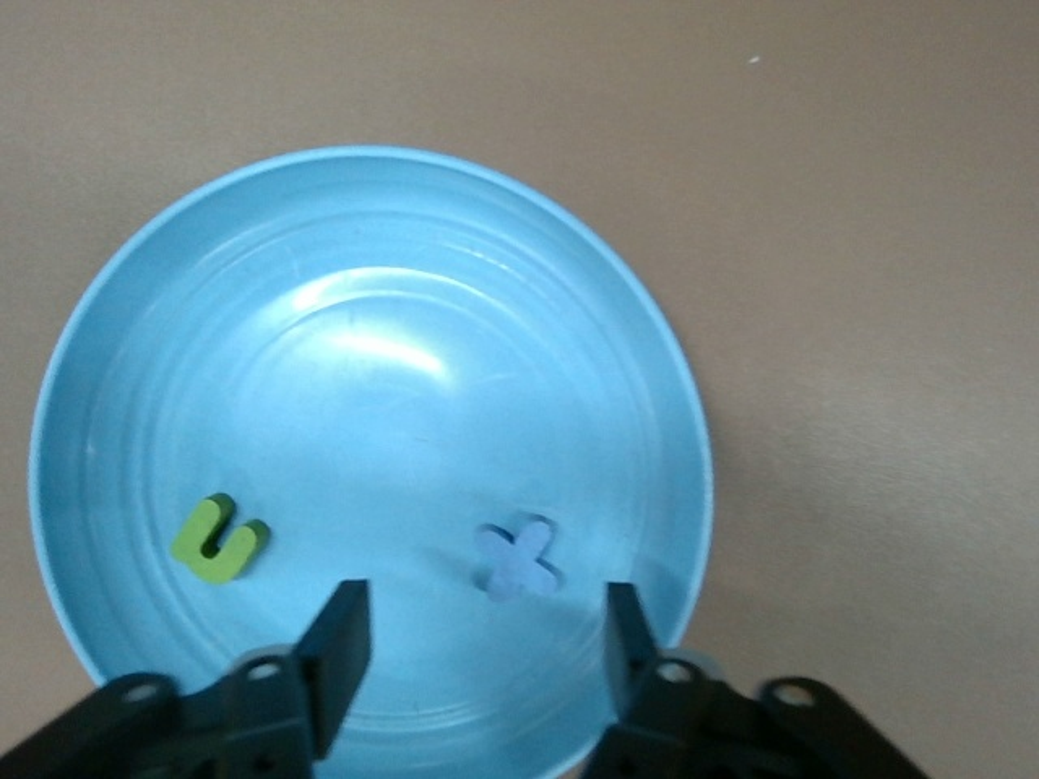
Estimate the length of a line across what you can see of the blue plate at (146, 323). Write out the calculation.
Real span ≈ 19.8 cm
Opposite edges: (30, 463), (710, 463)
Span in pixels = 710 - 30 = 680 px
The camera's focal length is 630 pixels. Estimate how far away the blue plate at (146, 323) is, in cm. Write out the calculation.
Depth = focal length * real span / span in pixels = 630 * 19.8 / 680 = 18.3 cm
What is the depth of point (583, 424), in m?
0.195
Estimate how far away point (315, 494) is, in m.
0.202
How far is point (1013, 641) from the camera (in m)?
0.204
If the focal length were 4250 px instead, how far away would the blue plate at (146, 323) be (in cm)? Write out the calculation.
Depth = focal length * real span / span in pixels = 4250 * 19.8 / 680 = 123.8 cm
